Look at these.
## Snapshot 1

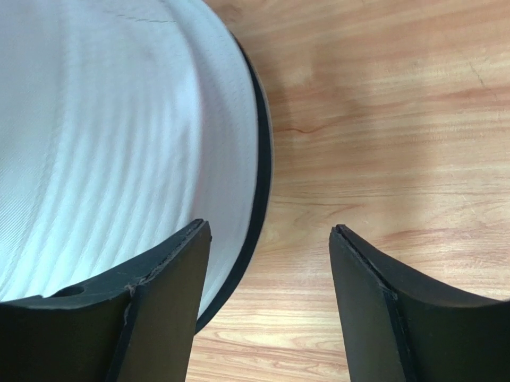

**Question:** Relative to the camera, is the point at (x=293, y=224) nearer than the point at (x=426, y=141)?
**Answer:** no

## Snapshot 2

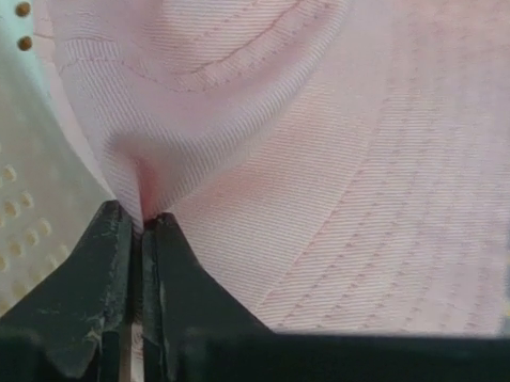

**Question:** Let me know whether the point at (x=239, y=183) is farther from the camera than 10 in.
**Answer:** no

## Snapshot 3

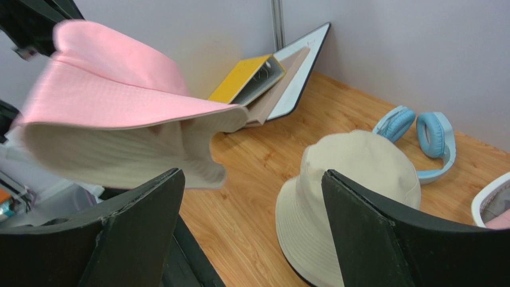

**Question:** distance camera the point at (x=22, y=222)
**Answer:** 28.3 in, roughly.

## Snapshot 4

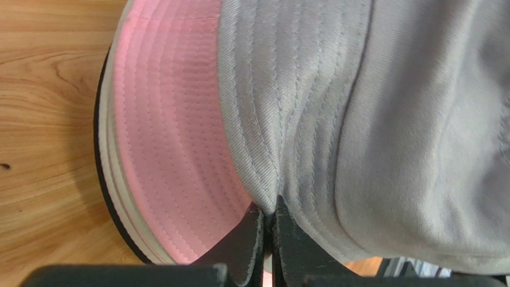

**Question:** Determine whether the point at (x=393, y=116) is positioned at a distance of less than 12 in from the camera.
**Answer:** yes

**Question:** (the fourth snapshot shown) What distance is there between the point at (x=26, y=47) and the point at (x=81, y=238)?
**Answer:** I get 5.4 in.

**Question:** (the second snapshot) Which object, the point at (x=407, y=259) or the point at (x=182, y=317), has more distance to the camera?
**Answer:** The point at (x=407, y=259), it's more distant.

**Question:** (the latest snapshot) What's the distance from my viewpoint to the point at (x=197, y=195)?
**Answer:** 6.2 in.

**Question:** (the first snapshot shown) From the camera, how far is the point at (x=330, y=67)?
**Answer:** The point at (x=330, y=67) sits about 10.3 in away.

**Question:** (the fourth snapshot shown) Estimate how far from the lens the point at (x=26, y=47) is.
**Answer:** 9.7 in from the camera.

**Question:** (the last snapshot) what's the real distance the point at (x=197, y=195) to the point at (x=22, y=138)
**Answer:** Just about 5.5 in.

